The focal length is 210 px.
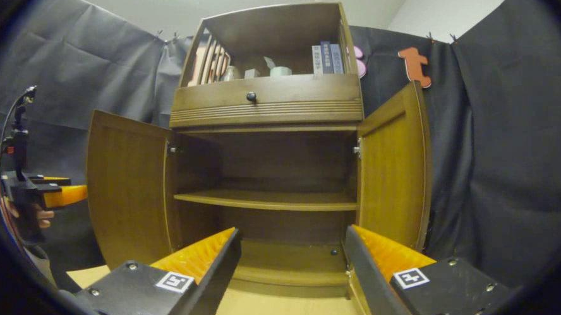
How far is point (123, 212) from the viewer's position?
0.360 metres

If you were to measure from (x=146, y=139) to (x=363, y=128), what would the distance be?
1.775 ft

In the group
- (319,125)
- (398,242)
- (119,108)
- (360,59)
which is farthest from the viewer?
(360,59)

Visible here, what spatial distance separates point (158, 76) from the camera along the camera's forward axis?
92.6 centimetres

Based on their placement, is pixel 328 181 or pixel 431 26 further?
pixel 431 26

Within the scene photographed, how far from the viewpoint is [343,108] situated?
0.471 metres

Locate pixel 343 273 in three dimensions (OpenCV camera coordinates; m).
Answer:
(0.188, 0.412, 0.514)

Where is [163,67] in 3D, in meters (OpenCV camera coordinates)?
(-0.705, -0.585, 0.943)

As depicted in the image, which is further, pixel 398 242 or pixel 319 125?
pixel 319 125

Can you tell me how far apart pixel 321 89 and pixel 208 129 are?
333mm

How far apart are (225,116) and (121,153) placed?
0.296 metres

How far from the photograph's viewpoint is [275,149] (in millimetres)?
852

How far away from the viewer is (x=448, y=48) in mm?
785

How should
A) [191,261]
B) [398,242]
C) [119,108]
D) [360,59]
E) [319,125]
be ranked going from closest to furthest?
1. [191,261]
2. [398,242]
3. [319,125]
4. [119,108]
5. [360,59]

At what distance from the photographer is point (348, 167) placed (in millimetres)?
701

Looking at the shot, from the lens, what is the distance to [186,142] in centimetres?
62.3

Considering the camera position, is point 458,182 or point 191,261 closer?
point 191,261

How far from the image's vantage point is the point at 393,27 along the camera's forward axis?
1.714 metres

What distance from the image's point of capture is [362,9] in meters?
1.678

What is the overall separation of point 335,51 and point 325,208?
0.669 meters

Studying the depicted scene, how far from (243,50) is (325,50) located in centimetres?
46.5

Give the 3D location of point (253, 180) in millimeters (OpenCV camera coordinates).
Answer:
(-116, 115, 863)

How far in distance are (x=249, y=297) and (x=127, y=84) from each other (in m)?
1.133
